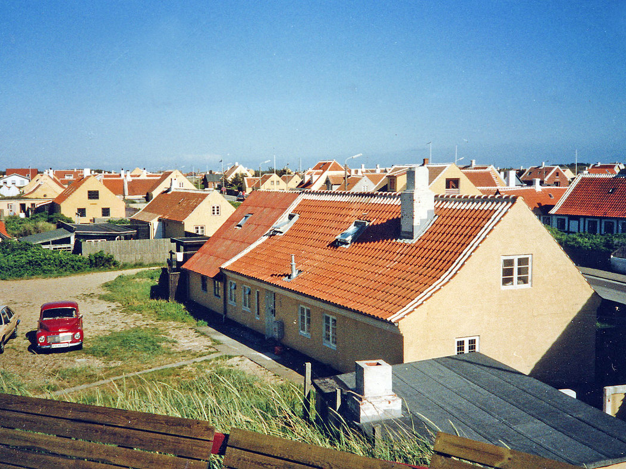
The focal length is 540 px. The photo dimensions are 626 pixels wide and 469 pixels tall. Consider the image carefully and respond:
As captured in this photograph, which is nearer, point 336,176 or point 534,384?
point 534,384

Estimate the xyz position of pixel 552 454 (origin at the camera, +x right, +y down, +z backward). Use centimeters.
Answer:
(334, 307, -746)

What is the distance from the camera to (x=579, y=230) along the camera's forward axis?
4391 centimetres

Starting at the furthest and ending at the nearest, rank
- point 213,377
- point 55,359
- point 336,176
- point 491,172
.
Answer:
1. point 336,176
2. point 491,172
3. point 55,359
4. point 213,377

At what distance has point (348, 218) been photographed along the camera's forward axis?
68.0 ft

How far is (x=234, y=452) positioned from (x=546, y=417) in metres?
6.13

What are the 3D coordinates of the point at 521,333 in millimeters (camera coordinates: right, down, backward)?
(5944, 2820, -15262)

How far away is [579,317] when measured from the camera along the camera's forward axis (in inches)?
633

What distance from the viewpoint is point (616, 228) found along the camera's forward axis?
40929 millimetres

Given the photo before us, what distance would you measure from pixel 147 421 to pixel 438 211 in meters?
13.7

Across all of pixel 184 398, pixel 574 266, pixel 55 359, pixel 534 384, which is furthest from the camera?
pixel 55 359

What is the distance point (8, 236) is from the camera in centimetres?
4563

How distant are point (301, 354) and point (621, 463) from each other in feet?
40.2

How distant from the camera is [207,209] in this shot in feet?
149

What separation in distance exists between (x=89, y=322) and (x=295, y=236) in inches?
408

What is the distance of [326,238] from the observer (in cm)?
2062

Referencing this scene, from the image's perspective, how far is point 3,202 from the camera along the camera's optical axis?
71519 mm

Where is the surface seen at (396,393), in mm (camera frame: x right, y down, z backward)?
(1501, 2865, -9718)

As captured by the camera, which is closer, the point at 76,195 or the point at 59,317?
the point at 59,317

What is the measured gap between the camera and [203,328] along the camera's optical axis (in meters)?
23.1

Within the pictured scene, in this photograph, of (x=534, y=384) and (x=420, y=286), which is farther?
(x=420, y=286)

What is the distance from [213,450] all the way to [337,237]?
15361 mm

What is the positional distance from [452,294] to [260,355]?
782cm
